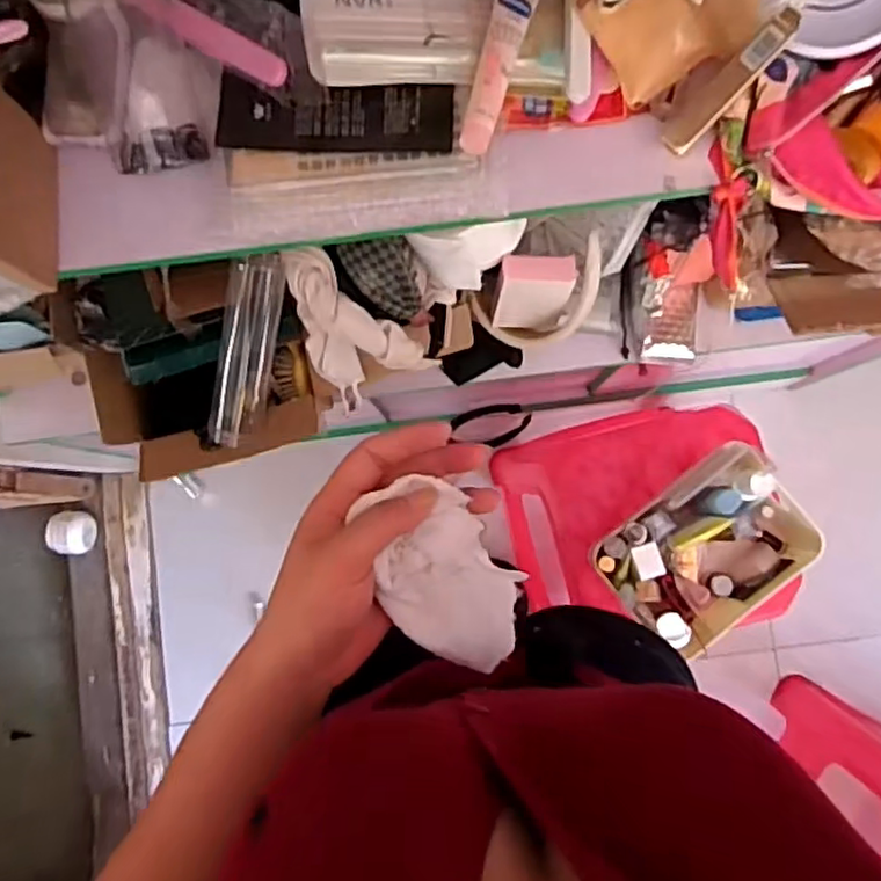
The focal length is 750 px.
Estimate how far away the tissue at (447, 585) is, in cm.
37.4
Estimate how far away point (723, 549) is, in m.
0.85
